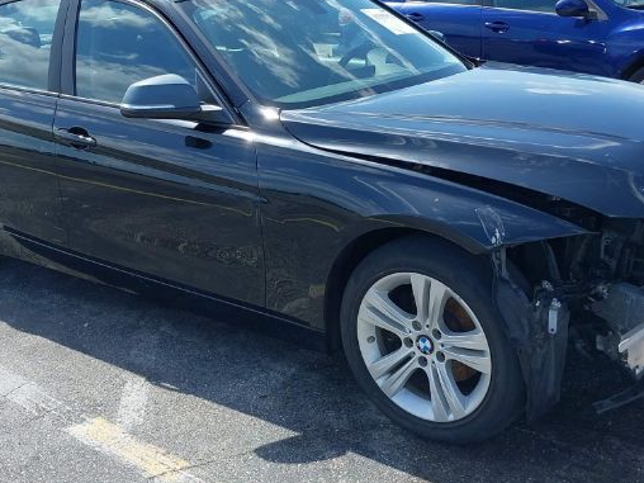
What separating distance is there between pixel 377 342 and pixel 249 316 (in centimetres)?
62

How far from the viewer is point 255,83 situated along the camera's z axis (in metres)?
3.75

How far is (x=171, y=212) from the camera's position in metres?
3.85

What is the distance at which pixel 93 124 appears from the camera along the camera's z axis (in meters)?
4.10

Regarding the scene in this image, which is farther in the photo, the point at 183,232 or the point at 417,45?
the point at 417,45

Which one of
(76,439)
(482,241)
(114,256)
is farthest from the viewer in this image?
(114,256)

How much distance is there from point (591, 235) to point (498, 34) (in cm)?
562

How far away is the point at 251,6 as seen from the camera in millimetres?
4154

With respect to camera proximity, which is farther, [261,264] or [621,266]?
[261,264]

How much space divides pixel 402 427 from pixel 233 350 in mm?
1086

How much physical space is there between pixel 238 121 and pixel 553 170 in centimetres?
129

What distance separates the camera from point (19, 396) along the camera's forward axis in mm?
3915

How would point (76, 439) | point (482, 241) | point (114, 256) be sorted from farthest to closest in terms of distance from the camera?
point (114, 256), point (76, 439), point (482, 241)

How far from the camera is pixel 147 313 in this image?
4718mm

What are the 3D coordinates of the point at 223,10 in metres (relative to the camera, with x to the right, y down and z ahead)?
(-0.44, -1.04, 4.06)

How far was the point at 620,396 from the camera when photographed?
305 centimetres

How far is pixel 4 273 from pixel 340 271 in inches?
109

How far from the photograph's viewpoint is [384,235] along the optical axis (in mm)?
3300

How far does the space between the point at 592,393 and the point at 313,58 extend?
183 centimetres

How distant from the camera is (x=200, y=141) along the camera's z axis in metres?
3.71

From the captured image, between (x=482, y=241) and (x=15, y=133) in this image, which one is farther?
(x=15, y=133)

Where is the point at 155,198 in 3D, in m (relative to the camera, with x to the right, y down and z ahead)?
(-0.72, -0.19, 3.89)

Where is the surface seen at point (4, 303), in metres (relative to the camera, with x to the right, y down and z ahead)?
(-1.74, 0.34, 4.98)
